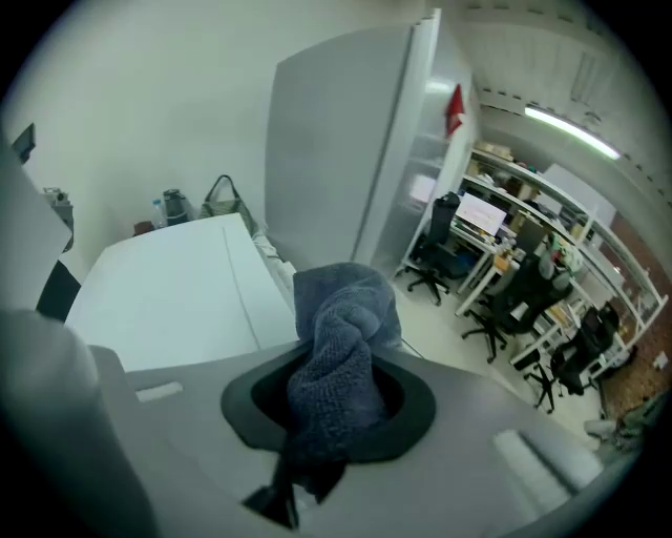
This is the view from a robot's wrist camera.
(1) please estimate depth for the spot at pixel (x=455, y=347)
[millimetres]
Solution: Depth: 1292 millimetres.
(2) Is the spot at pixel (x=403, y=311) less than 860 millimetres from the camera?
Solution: No
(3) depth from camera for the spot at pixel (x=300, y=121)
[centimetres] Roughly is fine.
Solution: It's about 36 centimetres away.
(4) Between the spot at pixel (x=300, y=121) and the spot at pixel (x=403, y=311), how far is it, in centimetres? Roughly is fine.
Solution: That's roughly 173 centimetres.
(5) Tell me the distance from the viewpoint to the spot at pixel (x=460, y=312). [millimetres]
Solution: Somewhere near 1546 millimetres.
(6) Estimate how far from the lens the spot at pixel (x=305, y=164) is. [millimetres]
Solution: 416 millimetres, roughly.
